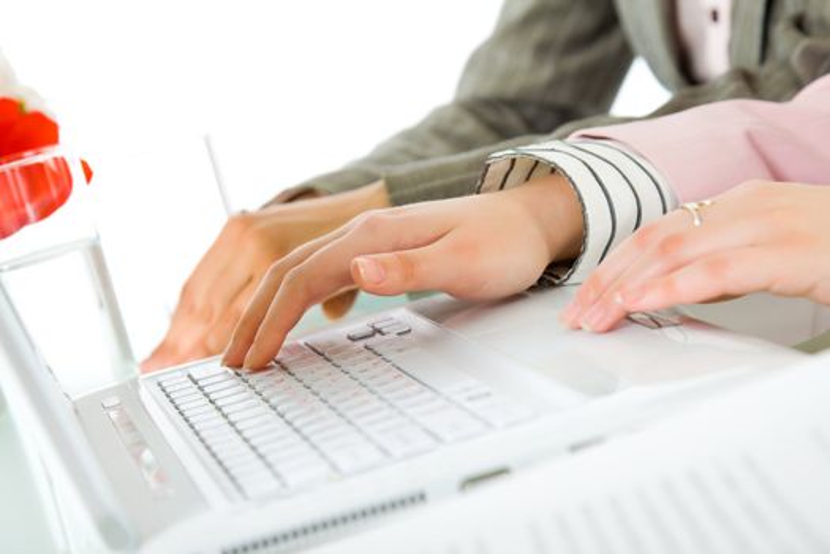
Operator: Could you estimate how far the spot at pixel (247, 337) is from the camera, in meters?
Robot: 0.971
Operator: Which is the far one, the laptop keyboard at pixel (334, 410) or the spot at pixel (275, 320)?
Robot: spot at pixel (275, 320)
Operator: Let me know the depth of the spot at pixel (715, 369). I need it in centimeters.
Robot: 75.9
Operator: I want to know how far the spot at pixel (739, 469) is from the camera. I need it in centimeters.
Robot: 65.7
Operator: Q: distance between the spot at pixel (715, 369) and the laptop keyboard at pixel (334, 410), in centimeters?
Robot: 18.9
